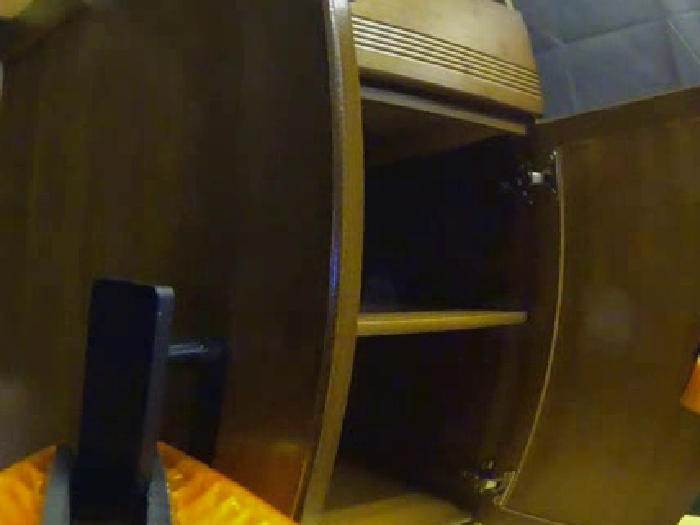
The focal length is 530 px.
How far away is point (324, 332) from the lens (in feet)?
0.45

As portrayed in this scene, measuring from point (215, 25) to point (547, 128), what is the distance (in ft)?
1.60

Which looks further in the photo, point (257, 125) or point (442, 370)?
point (442, 370)

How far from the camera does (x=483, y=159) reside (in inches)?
25.34

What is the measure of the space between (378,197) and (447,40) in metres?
0.37

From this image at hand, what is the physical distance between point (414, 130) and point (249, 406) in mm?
489

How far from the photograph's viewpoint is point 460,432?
0.64 metres

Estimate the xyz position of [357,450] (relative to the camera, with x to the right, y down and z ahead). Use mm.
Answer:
(40, 341, 820)

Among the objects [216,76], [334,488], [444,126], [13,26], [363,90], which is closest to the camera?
[216,76]

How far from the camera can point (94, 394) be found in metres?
0.11

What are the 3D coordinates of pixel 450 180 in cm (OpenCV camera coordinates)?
(14.1, -11.6, 69.8)

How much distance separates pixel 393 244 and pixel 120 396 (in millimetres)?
708

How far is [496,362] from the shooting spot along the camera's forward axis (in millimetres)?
608

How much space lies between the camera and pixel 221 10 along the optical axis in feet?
0.53

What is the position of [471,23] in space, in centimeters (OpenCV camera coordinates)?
(16.2, -27.7, 52.3)

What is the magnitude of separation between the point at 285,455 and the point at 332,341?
0.131 feet

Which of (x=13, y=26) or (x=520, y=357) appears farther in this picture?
(x=520, y=357)

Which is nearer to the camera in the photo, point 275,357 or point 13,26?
point 275,357

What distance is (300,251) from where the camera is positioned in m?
0.14

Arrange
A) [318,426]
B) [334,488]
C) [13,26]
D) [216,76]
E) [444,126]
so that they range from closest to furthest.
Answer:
[318,426], [216,76], [13,26], [444,126], [334,488]

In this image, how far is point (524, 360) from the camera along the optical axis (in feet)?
1.87

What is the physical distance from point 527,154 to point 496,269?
0.15m

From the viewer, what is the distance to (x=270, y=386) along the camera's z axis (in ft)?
0.48
